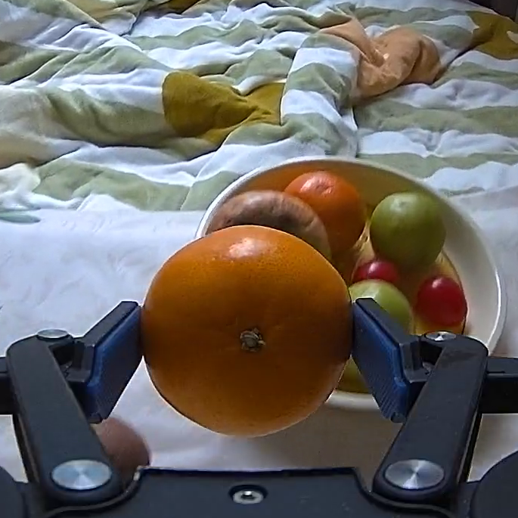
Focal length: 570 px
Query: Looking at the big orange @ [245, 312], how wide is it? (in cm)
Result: 5.1 centimeters.
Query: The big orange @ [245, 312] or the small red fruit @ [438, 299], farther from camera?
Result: The small red fruit.
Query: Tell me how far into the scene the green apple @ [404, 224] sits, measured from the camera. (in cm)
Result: 34.8 centimeters.
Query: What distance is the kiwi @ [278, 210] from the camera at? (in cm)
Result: 30.4 centimeters.
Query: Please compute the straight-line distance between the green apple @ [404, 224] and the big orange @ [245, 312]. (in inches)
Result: 9.7 inches.
